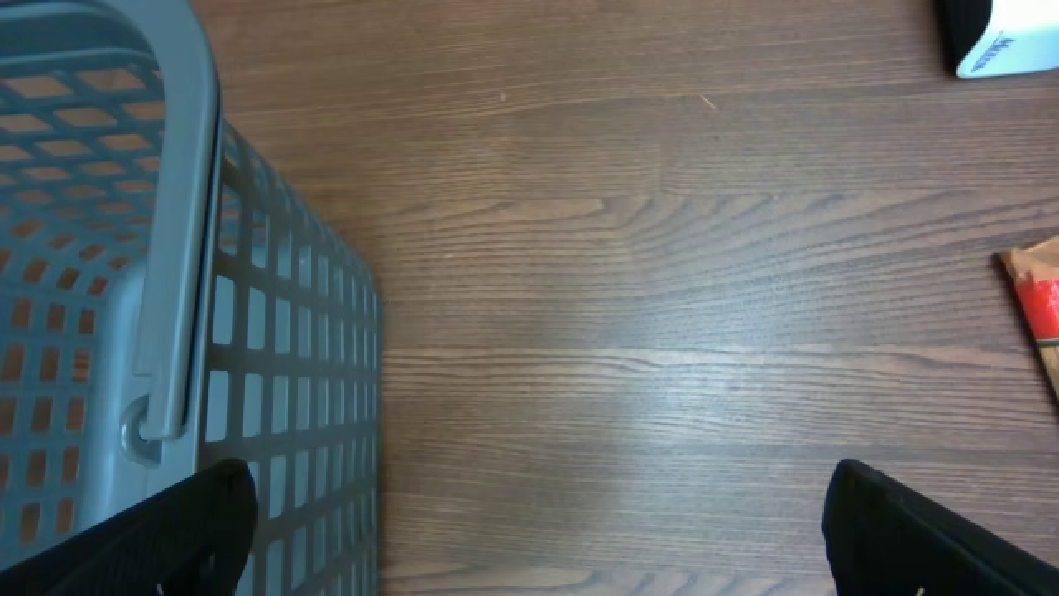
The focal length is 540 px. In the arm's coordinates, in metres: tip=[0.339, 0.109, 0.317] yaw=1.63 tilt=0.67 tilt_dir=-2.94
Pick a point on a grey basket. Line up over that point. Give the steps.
Grey basket: at (189, 300)
Spot straight below the gripper: (576, 429)
Error right in the picture ≈ -0.106 m
Error up in the picture ≈ 0.044 m
Picture right, in the arm's axes = (cos(yaw), sin(yaw)) = (cos(1.63), sin(1.63)) = (-0.059, 0.998)
Picture up, in the arm's axes = (-sin(yaw), cos(yaw)) = (-0.998, -0.059)
Move = error right * picture right + error up * picture up = -0.106 * (-0.059, 0.998) + 0.044 * (-0.998, -0.059) = (-0.038, -0.108) m
Goal = tip + move = (0.339, 0.109) + (-0.038, -0.108) = (0.301, 0.001) m
Length of the move = sqrt((-0.038)^2 + (-0.108)^2) = 0.114 m
Lined up before the move (within 0.02 m)? 0.114 >= 0.02, so no
